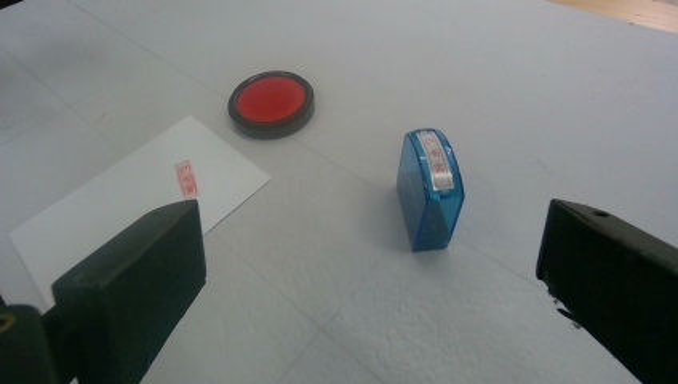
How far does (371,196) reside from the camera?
0.233 meters

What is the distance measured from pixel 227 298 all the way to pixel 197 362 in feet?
0.115

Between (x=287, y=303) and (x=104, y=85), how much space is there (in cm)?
28.3

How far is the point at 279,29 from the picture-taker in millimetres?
360

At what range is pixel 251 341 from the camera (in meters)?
0.185

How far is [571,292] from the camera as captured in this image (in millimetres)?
81

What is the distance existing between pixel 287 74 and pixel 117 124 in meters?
0.150

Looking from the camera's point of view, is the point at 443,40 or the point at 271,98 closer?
the point at 271,98

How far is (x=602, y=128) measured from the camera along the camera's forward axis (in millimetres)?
252

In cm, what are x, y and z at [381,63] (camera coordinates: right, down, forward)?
(3.9, -11.6, 31.5)

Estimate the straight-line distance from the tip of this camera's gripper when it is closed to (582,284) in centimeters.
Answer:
6.0

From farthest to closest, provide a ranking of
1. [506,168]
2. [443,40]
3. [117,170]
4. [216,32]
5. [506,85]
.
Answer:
[216,32]
[443,40]
[506,85]
[117,170]
[506,168]

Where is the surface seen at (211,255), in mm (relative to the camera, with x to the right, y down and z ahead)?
(-79, 40, 216)

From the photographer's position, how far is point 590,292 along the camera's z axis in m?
0.076

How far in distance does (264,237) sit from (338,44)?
214 mm

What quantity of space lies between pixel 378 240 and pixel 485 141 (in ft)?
0.372

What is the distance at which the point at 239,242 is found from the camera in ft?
0.722

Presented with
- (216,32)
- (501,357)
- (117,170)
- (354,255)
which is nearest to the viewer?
(501,357)

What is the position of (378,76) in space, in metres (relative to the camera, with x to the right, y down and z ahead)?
(0.035, -0.101, 0.304)

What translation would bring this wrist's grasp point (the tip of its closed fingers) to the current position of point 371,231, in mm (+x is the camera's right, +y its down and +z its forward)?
(12, 18, 105)

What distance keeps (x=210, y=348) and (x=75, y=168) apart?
18.8 cm

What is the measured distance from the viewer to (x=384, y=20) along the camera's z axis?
14.04 inches

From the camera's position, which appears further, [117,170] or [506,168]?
[117,170]

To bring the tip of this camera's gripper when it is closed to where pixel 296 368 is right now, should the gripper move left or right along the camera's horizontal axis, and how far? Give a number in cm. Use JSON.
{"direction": "left", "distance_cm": 3.0}

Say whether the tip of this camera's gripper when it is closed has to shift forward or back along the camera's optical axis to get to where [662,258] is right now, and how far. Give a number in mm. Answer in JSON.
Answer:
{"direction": "back", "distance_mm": 50}

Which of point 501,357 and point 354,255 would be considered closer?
point 501,357

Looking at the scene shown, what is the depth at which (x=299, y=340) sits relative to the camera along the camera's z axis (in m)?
0.184
